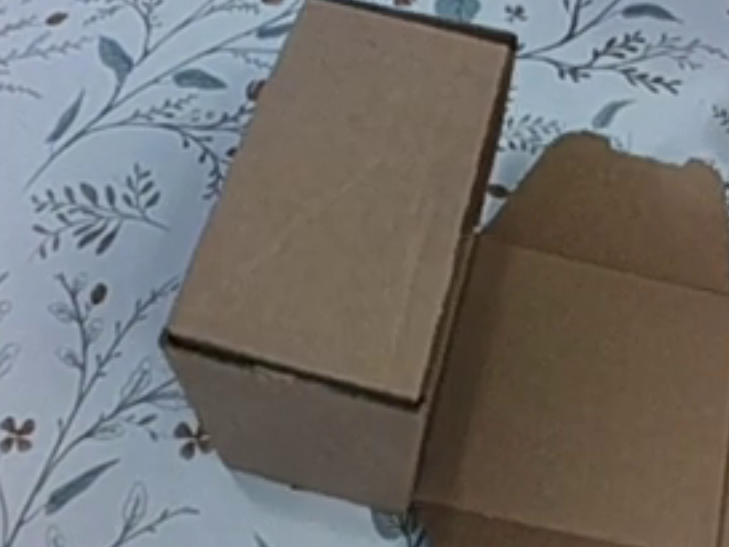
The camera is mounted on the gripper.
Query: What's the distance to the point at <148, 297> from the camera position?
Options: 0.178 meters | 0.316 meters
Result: 0.316 meters
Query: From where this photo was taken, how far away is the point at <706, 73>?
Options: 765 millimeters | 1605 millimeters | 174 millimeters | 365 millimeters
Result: 365 millimeters
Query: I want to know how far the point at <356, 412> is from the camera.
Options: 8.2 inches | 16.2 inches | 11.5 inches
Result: 8.2 inches
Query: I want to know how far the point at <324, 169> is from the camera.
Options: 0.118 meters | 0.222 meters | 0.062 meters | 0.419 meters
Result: 0.222 meters
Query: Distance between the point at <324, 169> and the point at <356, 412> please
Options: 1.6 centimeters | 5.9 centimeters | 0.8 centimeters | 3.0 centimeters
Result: 5.9 centimeters
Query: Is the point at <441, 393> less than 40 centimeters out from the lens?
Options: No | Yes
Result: Yes
